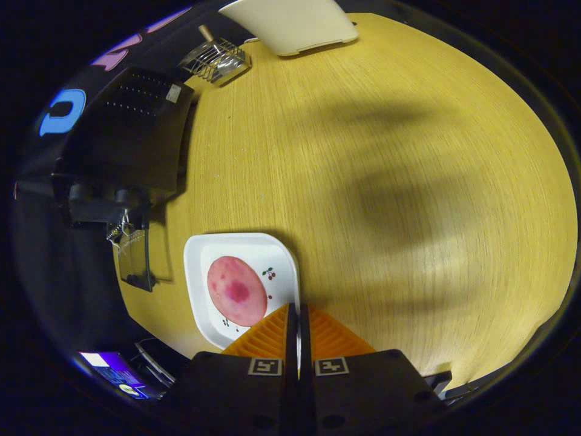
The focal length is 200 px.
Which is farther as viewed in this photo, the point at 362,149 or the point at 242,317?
the point at 242,317

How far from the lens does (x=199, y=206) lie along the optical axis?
237 millimetres

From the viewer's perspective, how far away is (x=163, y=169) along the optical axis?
21.5cm

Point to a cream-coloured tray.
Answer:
[290, 24]

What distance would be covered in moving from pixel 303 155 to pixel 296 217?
6.3 cm

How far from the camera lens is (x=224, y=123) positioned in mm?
223

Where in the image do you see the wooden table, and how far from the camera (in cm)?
(393,181), 12.8 cm

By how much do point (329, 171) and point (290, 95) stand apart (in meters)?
0.12

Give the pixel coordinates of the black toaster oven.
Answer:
(130, 139)

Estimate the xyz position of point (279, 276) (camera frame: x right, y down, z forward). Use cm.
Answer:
(-1.0, 5.8, 16.5)

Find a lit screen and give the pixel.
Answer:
(109,369)

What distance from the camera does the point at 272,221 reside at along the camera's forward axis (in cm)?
18.1

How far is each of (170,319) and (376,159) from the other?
44.9cm

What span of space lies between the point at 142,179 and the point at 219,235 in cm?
12.8

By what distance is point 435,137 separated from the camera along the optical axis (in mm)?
109

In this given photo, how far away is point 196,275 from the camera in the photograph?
0.21 metres

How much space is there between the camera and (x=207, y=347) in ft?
0.77

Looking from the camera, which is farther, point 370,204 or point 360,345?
point 370,204

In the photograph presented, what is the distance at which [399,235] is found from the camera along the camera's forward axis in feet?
0.41

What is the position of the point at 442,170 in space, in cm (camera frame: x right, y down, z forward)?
(10.8, -4.1, 10.9)

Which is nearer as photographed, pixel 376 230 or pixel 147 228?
pixel 376 230

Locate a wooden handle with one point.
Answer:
[206,33]

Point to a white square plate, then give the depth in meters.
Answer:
[272, 254], 0.170 meters
